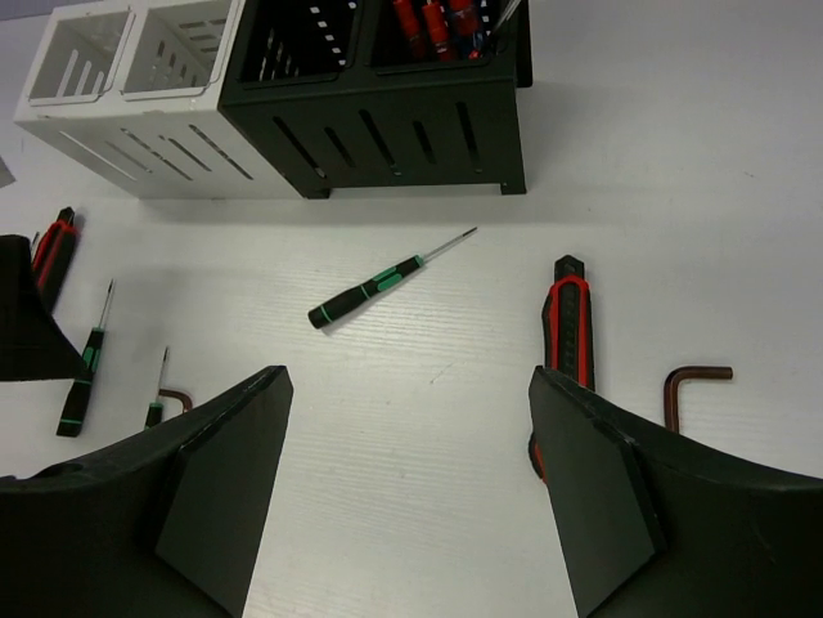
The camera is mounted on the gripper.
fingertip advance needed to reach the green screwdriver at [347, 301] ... 17.7 centimetres
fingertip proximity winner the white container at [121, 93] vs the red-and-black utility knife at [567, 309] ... the red-and-black utility knife
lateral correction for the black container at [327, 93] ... left
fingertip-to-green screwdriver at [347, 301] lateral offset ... left 4.7 centimetres
